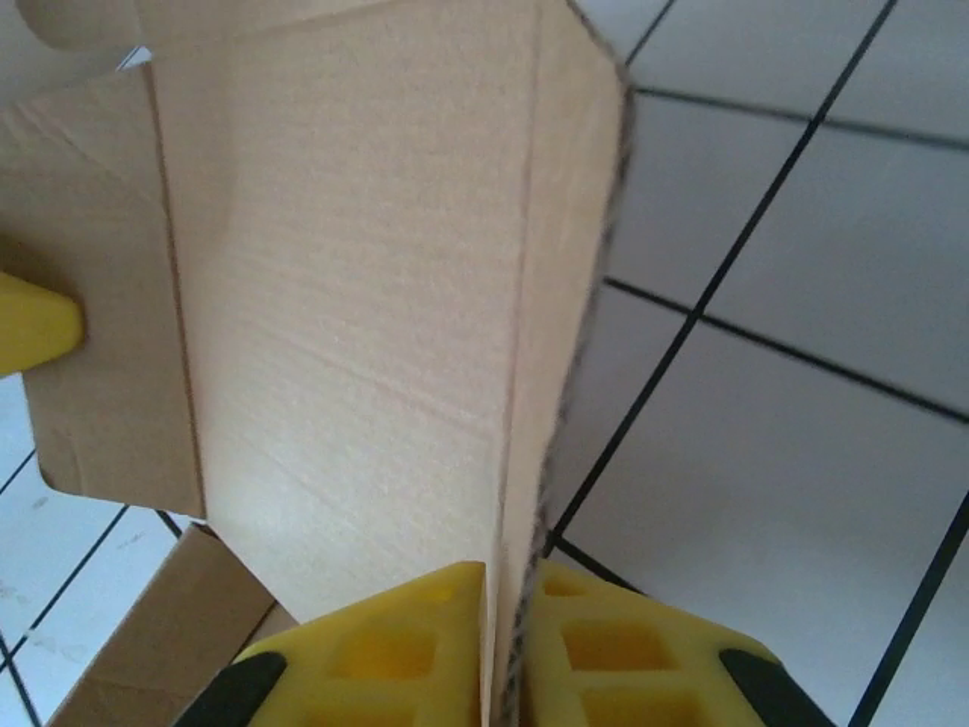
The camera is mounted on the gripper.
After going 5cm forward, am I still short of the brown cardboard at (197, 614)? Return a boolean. True
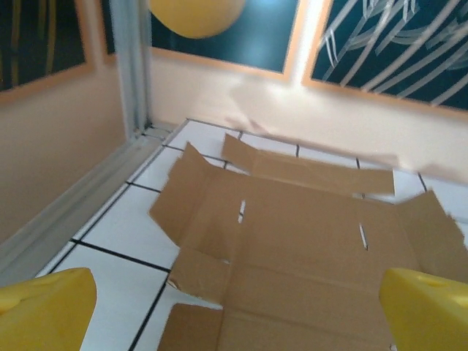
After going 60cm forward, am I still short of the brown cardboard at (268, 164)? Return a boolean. False
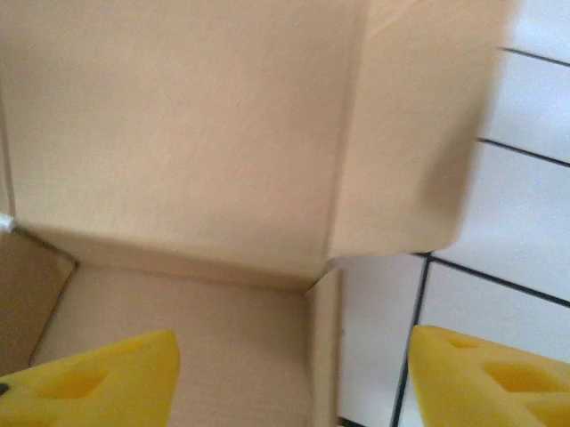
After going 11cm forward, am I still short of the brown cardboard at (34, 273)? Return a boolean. False
